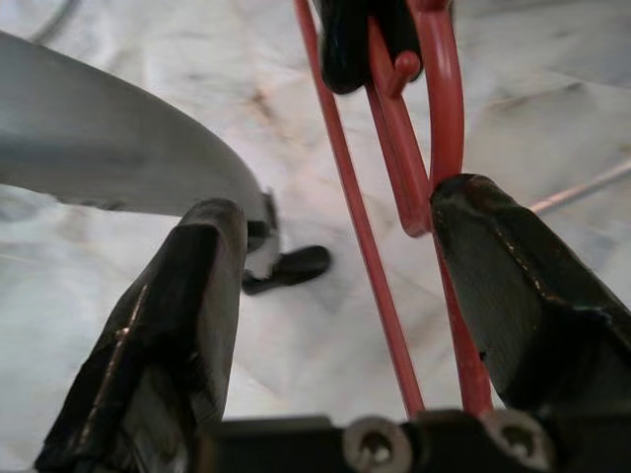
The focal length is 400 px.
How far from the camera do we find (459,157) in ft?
0.33

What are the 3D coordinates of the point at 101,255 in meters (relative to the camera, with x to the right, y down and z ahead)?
(-0.499, 0.054, 0.930)

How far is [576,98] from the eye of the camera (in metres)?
0.88

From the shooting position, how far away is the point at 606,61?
2.941ft

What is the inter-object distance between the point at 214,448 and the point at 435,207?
0.07 metres

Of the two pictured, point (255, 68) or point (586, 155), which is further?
point (255, 68)

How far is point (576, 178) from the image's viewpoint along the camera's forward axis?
82.8 centimetres

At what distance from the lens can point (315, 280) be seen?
80.9 centimetres

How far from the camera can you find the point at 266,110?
100.1cm

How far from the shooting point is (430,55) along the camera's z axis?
0.314 ft

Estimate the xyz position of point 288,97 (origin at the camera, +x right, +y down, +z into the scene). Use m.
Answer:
(-0.065, -0.344, 1.006)

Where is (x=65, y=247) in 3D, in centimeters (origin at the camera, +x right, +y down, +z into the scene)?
(-60.0, 3.6, 95.7)

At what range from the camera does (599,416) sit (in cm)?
6.2

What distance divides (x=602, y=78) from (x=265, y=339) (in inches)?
36.76

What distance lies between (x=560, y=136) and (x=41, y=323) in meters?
1.22

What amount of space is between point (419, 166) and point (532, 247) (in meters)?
0.05

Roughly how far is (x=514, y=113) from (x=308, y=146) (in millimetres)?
473

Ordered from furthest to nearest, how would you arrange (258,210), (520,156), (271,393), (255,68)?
1. (255,68)
2. (520,156)
3. (271,393)
4. (258,210)

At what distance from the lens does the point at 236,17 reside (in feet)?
3.83

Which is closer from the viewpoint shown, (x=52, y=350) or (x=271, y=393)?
(x=271, y=393)

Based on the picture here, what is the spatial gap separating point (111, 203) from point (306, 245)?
1.804 ft

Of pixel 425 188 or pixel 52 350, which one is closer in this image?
pixel 425 188

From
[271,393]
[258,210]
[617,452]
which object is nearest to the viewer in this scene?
[617,452]
